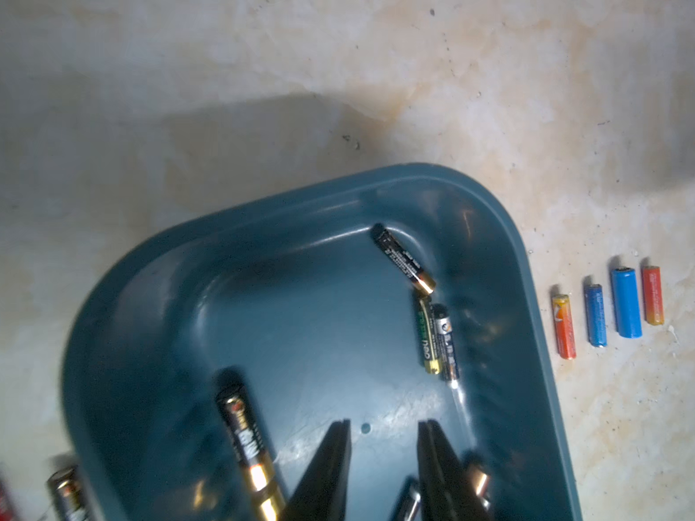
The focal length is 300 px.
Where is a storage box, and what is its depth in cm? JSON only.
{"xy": [493, 220], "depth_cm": 11.2}
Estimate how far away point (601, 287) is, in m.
0.208
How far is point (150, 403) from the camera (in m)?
0.111
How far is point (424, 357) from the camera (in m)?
0.178
